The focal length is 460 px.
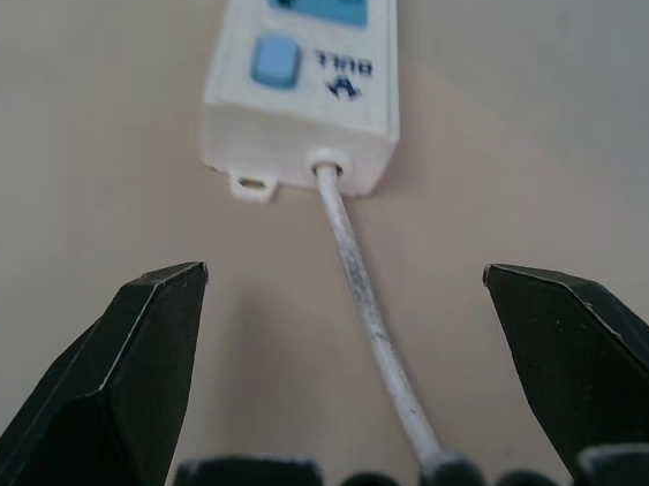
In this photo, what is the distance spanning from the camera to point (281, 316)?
0.141 m

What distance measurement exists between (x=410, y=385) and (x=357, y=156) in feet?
0.244

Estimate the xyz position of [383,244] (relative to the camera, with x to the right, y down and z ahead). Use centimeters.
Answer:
(2.1, 0.1, 16.2)

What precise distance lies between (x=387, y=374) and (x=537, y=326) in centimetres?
6.1

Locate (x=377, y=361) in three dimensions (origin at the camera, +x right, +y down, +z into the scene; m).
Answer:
(0.016, 0.036, 0.139)

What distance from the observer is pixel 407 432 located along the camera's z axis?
0.132 m

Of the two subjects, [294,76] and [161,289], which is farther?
[294,76]

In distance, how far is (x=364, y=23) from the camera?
16.7cm

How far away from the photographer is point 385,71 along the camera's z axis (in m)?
0.158

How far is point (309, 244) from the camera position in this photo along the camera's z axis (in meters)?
0.159

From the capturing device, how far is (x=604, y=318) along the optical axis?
0.069m

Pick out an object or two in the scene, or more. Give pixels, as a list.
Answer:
- cord (364, 313)

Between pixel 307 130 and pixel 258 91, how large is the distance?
0.063 feet

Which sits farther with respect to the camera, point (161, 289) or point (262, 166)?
point (262, 166)

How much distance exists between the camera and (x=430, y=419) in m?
0.135

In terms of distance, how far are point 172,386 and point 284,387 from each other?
0.178 ft

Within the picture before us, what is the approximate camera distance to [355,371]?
137 mm
